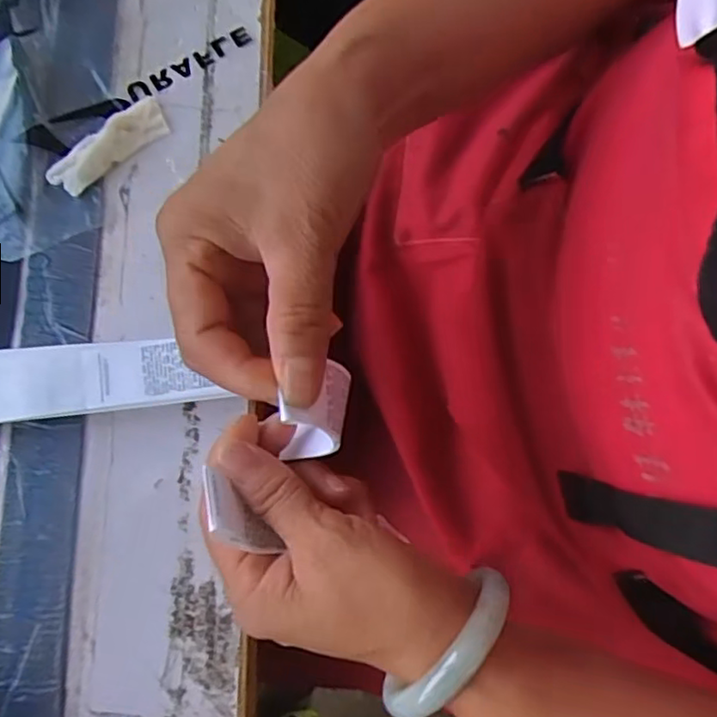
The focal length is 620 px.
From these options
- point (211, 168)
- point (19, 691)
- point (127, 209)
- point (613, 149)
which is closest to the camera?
point (211, 168)

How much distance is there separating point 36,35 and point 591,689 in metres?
0.454

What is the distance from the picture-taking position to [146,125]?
0.367 m

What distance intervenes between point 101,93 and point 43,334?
150 mm

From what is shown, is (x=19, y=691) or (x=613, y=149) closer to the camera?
(x=613, y=149)

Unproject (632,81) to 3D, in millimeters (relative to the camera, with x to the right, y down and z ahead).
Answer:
(120, -121, 272)

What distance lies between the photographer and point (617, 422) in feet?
0.890

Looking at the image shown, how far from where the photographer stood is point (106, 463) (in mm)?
334

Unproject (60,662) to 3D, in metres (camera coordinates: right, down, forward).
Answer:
(-0.150, 0.153, 0.313)

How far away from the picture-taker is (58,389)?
31.5 cm

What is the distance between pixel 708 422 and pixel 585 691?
0.113 m

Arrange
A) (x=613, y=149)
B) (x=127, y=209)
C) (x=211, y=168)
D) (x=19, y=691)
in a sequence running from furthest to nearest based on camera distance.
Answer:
(x=127, y=209) > (x=19, y=691) > (x=613, y=149) > (x=211, y=168)

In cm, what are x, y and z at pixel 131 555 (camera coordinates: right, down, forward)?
(-11.9, 10.3, 32.5)

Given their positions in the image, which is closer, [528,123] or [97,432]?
[97,432]

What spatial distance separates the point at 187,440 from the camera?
0.337 m

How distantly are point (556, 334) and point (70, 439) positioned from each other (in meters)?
0.260

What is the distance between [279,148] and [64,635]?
0.871 feet

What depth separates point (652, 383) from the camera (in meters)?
0.251

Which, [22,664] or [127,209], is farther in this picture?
[127,209]

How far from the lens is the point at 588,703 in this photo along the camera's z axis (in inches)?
9.33

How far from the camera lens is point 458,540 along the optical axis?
1.177 ft

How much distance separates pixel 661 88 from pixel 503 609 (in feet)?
0.697

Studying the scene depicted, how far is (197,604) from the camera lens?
32.0 centimetres
